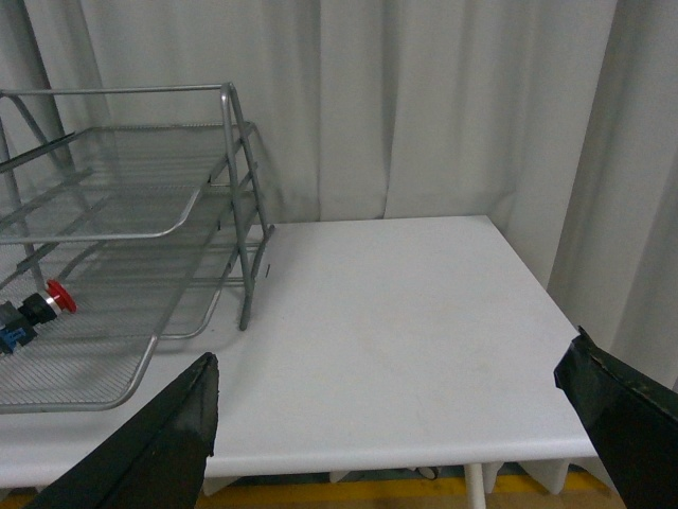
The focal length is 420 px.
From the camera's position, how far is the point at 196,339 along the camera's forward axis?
502 millimetres

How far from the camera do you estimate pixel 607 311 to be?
2.475ft

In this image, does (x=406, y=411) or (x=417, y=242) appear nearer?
(x=406, y=411)

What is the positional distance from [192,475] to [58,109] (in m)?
0.707

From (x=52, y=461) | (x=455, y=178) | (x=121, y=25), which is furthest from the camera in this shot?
(x=455, y=178)

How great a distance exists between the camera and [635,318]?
745 millimetres

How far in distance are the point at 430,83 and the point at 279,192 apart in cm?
30.7

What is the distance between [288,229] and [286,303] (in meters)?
0.215

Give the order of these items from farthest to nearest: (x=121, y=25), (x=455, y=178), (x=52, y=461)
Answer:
(x=455, y=178)
(x=121, y=25)
(x=52, y=461)

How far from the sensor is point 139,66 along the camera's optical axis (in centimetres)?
62.0

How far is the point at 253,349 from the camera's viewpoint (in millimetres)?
489

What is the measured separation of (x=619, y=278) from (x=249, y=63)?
0.703 metres

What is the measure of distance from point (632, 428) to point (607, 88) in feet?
2.360

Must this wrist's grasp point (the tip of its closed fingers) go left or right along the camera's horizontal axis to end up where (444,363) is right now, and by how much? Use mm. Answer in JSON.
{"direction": "right", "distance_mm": 108}

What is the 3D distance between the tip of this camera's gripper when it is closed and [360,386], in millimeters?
357

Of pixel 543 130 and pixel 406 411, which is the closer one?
pixel 406 411

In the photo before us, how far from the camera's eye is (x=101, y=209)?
540 mm

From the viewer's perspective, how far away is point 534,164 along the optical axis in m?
0.692

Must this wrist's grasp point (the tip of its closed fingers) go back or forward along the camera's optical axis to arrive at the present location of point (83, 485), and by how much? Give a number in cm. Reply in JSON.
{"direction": "back", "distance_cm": 3.7}

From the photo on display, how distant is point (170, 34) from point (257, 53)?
125 millimetres

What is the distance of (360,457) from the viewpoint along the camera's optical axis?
0.366 m

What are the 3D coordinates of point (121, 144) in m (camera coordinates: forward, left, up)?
(0.649, 0.338, 0.178)

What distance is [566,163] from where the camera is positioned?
673 mm

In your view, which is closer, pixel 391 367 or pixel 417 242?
pixel 391 367

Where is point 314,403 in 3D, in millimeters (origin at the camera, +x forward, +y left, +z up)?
(422, 25, -144)

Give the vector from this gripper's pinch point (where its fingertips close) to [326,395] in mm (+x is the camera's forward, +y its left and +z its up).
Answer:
(330, 21, -116)

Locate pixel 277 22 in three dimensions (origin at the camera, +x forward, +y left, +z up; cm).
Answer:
(59.5, 8.9, 33.6)
